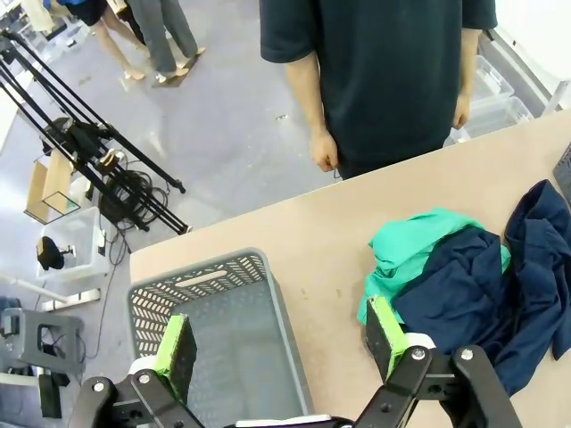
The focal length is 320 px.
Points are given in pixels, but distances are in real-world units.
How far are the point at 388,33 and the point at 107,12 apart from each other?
2.221 metres

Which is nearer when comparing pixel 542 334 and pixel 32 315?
pixel 542 334

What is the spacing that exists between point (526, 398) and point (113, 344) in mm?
1722

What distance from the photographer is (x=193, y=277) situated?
0.448m

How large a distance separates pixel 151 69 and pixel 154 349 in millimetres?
2535

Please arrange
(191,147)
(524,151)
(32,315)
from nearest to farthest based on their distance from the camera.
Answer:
(524,151)
(32,315)
(191,147)

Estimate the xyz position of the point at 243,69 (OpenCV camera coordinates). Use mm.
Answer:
(-288, -1016, 2058)

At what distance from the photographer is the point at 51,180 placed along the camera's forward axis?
5.175 feet

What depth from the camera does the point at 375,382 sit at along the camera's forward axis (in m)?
0.429

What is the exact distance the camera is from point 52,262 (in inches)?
61.77

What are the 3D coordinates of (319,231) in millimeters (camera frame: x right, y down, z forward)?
(59, 24, 546)

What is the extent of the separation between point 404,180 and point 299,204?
0.646 ft

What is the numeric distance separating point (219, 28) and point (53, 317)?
2.469 m

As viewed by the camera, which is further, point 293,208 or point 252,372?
point 293,208

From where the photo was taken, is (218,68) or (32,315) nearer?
(32,315)

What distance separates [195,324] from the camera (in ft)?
1.680

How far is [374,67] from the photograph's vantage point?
52.4 centimetres

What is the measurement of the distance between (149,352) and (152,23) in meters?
2.022

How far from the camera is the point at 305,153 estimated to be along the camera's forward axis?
65.62 inches

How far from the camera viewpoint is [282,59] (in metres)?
0.540

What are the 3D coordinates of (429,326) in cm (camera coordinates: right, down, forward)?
(18.8, 14.3, 37.5)

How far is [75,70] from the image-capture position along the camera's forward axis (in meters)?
2.762

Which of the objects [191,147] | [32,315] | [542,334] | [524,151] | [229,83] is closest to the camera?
[542,334]
